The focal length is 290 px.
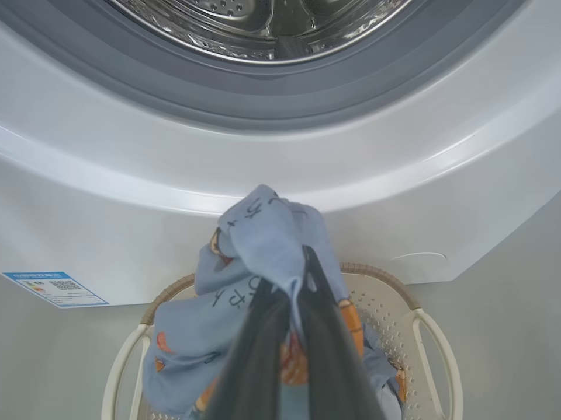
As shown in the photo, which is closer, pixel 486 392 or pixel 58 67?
pixel 58 67

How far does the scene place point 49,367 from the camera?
1.280ft

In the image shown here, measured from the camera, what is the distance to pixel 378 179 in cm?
24.9

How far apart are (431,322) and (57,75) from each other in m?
0.356

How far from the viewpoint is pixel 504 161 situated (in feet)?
0.738

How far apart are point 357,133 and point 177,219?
168mm

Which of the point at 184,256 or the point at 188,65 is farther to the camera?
the point at 184,256

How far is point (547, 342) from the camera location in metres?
0.399

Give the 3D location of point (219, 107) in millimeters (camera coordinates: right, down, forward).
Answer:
(-44, -73, 204)

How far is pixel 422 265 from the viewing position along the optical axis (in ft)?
1.250

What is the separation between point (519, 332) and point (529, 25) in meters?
0.448

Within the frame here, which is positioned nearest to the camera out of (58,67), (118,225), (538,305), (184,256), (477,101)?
(58,67)

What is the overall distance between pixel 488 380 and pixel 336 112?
0.430 metres

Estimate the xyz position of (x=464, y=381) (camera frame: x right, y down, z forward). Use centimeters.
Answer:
(25.1, 23.5, 37.3)

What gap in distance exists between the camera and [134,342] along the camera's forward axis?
26.5cm

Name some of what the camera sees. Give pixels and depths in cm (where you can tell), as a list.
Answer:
- blue energy sticker (54, 287): 34.2 cm
- steel drum (267, 23)
- basket (430, 343)

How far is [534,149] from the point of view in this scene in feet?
0.706

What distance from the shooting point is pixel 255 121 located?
0.205m
